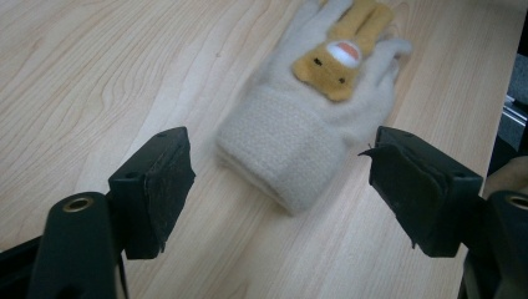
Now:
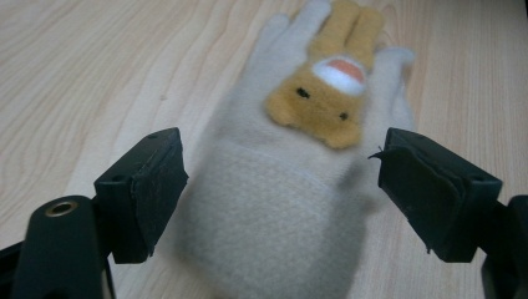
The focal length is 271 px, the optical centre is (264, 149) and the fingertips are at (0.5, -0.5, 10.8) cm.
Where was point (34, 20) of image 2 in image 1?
out of view
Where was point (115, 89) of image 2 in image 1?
[184, 43]
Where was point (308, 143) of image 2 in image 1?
[316, 95]
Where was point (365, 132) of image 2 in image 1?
[355, 94]
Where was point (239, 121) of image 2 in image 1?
[275, 74]
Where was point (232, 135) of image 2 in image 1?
[269, 83]
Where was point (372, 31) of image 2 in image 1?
[380, 25]
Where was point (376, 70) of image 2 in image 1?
[375, 54]
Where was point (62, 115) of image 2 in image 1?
[148, 57]
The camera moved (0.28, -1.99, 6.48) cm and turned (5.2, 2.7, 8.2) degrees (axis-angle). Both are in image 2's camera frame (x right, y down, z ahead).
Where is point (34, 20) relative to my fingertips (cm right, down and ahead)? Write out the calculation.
Match in image 1: out of view, so can't triangulate
Depth ≈ 18.1 cm
Right of the camera ≈ -15.5 cm
Down from the camera ≈ -8.7 cm
Offset = (right, down, depth) - fingertips = (-15.5, -8.7, 18.1) - (0.5, -0.5, 10.8) = (-16.0, -8.2, 7.3) cm
Would closing now pinch that exact spot? no
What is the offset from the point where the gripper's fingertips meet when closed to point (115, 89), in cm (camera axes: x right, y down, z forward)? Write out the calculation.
Match in image 1: (184, 43)
Lens distortion: small
Without the rotation = (184, 43) rotated by (-5.2, -2.7, -8.2) degrees = (160, 82)
Shift in x = 160 - 115 = 45 px
Pixels from centre = 160 - 264 = -104 px
Depth = (focal length × move right - pixels from centre × move ahead) / shift = (271 × 0.28 - (-104) × 6.48) / 45 = (75.88 - (-673.92)) / 45 = 749.8 / 45 = 16.7 cm
Right of the camera ≈ -9.3 cm
Down from the camera ≈ -3.8 cm
Offset = (right, down, depth) - fingertips = (-9.3, -3.8, 16.7) - (0.5, -0.5, 10.8) = (-9.8, -3.3, 5.9) cm
Would closing now pinch that exact spot? no
